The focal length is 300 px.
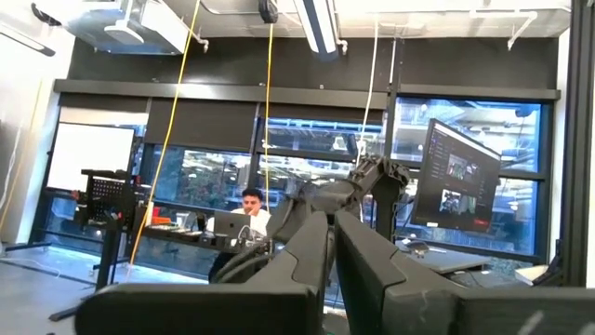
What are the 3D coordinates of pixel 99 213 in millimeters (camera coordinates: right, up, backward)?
(-1520, -326, -2263)

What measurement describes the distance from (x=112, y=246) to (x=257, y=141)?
66.91 inches

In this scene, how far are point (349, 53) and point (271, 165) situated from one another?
4.759ft

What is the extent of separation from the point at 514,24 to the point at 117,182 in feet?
11.747

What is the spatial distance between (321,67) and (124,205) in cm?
228.7

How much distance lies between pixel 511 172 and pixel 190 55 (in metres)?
3.684

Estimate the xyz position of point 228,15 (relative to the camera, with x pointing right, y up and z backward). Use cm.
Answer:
(-76.0, 163.8, -315.7)

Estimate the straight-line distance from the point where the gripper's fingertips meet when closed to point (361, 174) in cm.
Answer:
49.0

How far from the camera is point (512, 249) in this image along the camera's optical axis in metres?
2.770

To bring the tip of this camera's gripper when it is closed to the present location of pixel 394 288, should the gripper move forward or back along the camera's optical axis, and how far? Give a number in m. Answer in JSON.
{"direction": "back", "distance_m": 0.052}

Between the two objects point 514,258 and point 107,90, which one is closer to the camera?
point 514,258

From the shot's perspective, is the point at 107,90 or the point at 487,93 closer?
the point at 487,93

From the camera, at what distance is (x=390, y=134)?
9.786 feet

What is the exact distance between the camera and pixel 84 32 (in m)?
3.393

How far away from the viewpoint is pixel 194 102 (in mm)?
3537

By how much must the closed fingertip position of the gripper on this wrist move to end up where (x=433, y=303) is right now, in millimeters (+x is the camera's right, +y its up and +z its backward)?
(9, 0, 68)

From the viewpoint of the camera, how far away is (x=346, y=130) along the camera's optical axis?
317.7 centimetres

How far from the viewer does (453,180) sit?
1.080 meters

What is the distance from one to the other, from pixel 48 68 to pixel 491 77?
16.788ft

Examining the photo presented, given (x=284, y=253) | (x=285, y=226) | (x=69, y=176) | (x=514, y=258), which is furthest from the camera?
(x=69, y=176)

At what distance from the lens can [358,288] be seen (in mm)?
75

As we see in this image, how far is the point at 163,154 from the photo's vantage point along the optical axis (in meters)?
3.570

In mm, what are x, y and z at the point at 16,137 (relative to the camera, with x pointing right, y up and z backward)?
(-3506, 412, -3677)

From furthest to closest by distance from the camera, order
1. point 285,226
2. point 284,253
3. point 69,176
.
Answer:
point 69,176 > point 285,226 > point 284,253

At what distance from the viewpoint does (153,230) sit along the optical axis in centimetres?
220.1

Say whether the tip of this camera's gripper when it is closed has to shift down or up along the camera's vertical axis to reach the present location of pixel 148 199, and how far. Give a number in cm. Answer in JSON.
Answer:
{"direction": "down", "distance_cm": 19.9}
